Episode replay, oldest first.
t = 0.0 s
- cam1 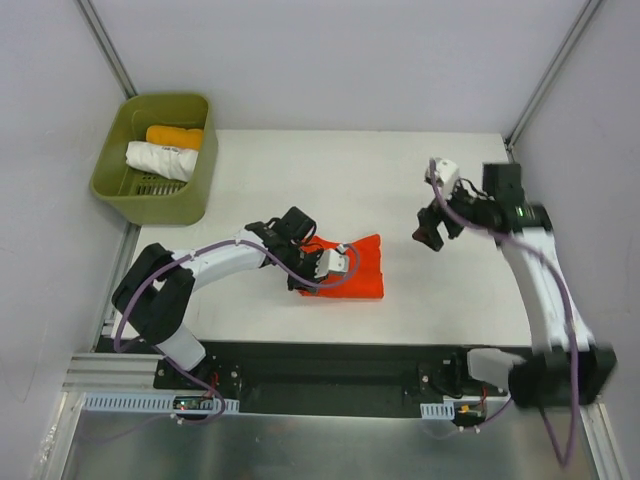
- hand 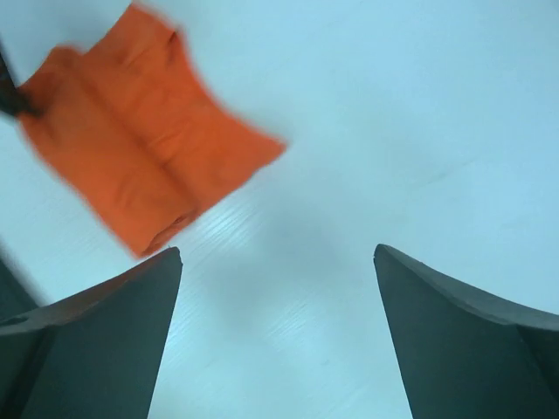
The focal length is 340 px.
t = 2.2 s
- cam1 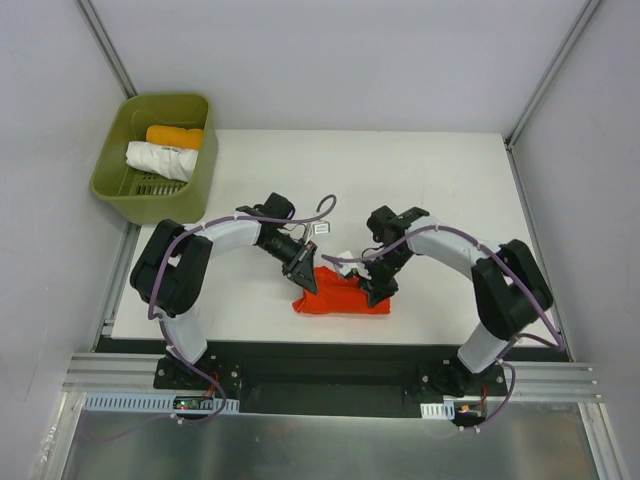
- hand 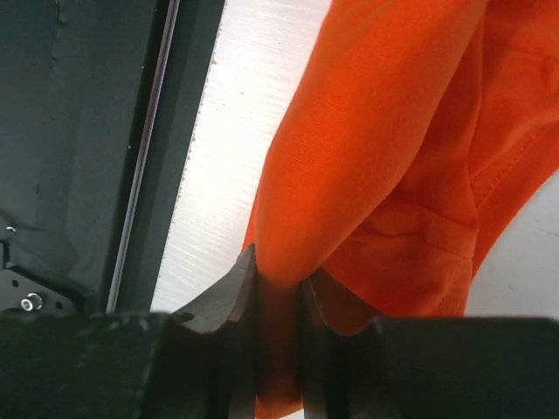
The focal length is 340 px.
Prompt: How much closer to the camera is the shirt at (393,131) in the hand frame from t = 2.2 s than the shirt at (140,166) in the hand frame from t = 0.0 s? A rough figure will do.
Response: 23 centimetres

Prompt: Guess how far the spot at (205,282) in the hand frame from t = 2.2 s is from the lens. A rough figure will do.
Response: 22 centimetres

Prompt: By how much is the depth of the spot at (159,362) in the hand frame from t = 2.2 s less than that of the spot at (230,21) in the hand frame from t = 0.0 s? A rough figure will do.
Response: 36 centimetres

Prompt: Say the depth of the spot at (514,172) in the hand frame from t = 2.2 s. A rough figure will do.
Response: 16 centimetres

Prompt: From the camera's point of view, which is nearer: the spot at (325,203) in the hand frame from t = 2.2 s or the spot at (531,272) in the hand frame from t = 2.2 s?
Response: the spot at (325,203) in the hand frame from t = 2.2 s

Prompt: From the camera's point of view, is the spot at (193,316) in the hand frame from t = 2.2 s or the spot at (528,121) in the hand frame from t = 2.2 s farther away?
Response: the spot at (528,121) in the hand frame from t = 2.2 s

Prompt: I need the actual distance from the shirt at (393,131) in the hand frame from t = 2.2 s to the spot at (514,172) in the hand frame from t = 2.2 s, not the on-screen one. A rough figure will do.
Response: 9 centimetres

